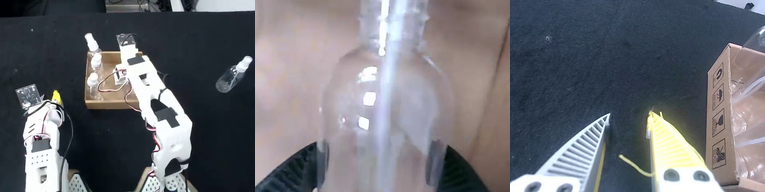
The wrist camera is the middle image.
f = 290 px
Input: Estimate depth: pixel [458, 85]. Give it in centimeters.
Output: 14.0cm.
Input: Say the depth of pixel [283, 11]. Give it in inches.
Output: About 5.3in from the camera.
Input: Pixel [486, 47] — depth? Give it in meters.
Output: About 0.138m.
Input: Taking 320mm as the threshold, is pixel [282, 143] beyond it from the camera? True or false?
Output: false
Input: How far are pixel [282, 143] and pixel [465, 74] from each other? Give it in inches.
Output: Roughly 3.7in.
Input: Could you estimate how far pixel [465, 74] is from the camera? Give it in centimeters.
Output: I'd estimate 13.9cm.
